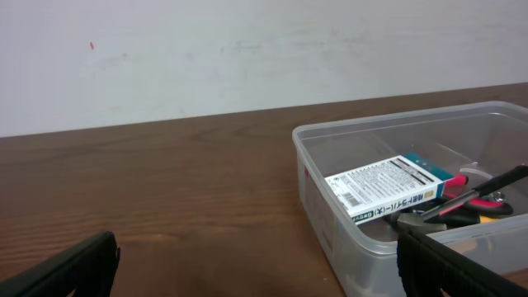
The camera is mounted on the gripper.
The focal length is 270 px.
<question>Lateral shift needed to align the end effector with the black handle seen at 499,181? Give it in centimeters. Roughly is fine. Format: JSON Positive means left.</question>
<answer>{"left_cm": -27}</answer>
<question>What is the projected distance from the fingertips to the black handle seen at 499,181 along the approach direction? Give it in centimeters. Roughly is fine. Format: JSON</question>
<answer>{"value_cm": 19}</answer>
